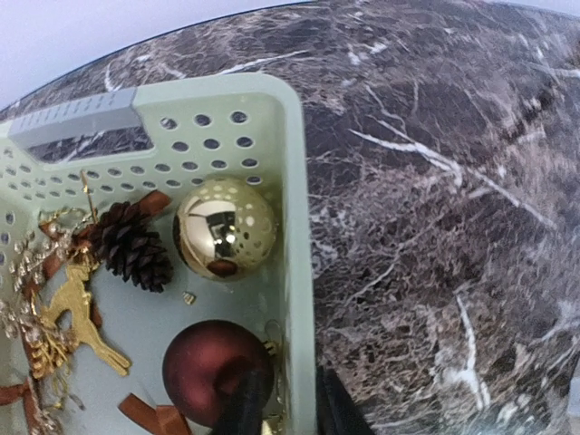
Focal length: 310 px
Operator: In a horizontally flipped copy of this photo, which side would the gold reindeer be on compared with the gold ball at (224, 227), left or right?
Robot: right
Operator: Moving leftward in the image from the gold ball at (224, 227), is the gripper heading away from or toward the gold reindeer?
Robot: toward
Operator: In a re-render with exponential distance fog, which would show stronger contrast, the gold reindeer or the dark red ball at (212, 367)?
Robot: the dark red ball
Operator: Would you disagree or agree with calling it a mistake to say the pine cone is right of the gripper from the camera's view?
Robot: agree
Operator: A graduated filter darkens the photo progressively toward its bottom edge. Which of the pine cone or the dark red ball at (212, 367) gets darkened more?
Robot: the dark red ball
